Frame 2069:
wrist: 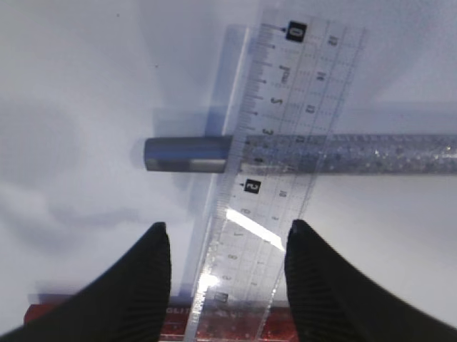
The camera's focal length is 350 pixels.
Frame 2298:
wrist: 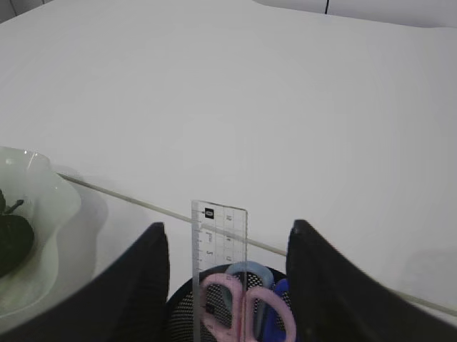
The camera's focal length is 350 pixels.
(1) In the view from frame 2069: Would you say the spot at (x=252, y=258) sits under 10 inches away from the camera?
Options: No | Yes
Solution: Yes
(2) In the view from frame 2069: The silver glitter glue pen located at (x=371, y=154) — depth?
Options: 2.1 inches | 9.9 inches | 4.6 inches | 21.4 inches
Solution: 4.6 inches
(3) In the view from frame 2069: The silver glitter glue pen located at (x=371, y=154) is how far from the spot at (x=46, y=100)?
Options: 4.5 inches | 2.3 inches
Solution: 4.5 inches
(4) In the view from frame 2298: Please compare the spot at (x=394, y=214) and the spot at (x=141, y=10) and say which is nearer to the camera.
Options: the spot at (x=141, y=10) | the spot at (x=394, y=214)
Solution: the spot at (x=394, y=214)
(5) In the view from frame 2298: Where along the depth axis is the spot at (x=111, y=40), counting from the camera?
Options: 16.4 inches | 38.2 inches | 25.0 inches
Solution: 25.0 inches
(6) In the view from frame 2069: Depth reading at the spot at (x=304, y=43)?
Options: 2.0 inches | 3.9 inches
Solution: 3.9 inches
